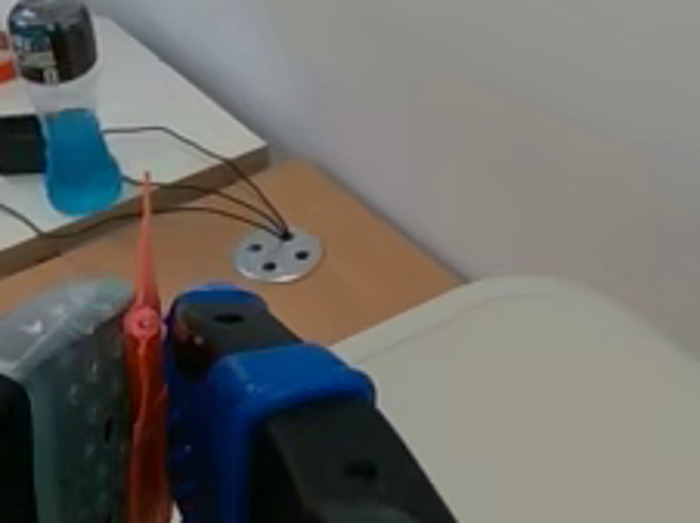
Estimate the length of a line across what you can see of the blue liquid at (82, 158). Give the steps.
Actual span ≈ 9.5 cm
Edges: (80, 109), (85, 214)
Apparent span = √((85 − 80)² + (214 − 109)²) = 105 px
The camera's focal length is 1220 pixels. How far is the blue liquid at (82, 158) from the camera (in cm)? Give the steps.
Depth = focal length × actual span ÷ apparent span = 1220 × 9.5 ÷ 105 = 110.4 cm
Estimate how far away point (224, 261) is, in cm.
103.3
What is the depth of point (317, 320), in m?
0.963
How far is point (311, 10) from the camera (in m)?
1.037
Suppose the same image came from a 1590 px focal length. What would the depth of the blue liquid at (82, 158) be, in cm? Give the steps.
Depth = focal length × actual span ÷ apparent span = 1590 × 9.5 ÷ 105 = 143.9 cm
